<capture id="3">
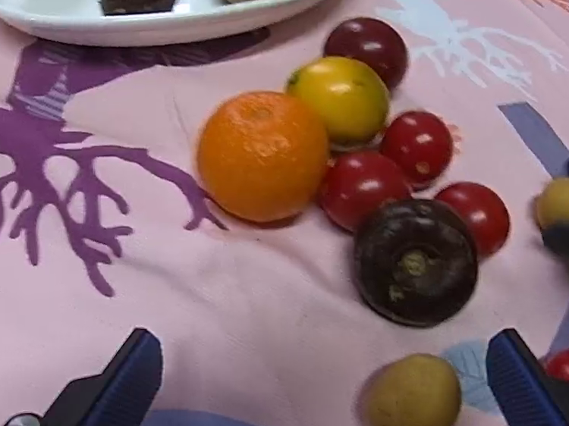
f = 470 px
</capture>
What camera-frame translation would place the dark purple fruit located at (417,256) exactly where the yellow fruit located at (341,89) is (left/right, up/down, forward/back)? Left 2.2 cm / up 6.0 cm / forward 2.9 cm
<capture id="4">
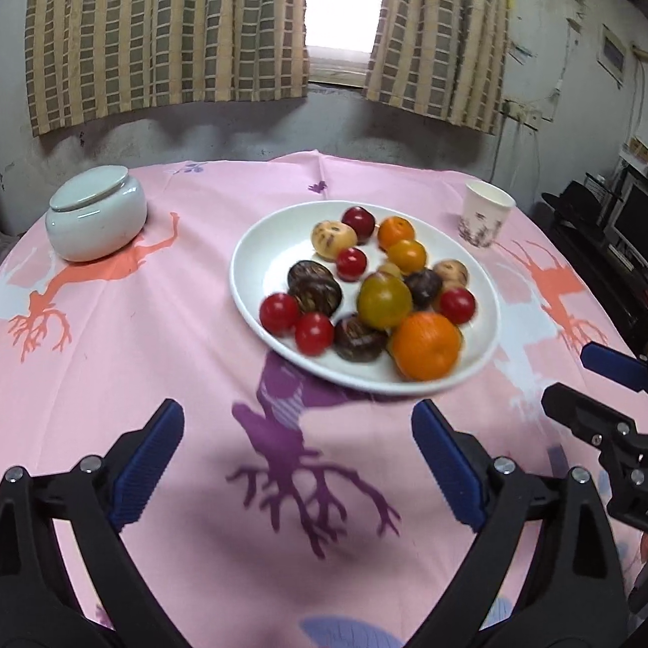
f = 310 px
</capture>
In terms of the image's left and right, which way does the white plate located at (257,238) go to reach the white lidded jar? Left
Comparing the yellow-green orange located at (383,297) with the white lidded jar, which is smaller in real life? The yellow-green orange
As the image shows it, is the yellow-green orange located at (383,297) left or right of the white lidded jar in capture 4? Right
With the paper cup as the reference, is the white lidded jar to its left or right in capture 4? Left
